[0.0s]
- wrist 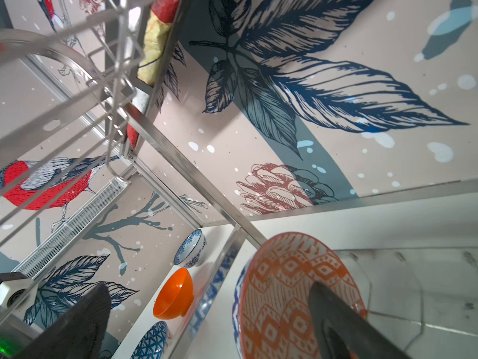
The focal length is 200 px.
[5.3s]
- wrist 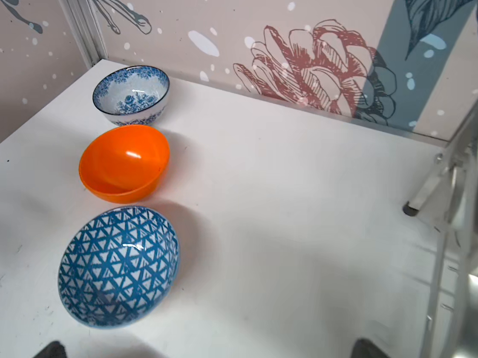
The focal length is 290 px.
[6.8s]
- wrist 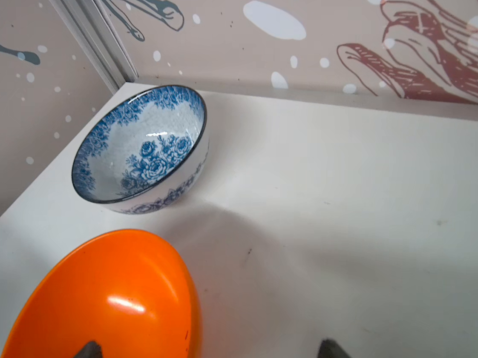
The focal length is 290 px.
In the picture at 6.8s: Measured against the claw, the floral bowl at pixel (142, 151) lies left.
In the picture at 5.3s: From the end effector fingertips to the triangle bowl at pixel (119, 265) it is 25 cm.
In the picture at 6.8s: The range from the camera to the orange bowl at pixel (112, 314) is 18 cm.
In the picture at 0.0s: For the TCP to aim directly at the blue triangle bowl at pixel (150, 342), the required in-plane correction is 12 cm to the left and 38 cm down.
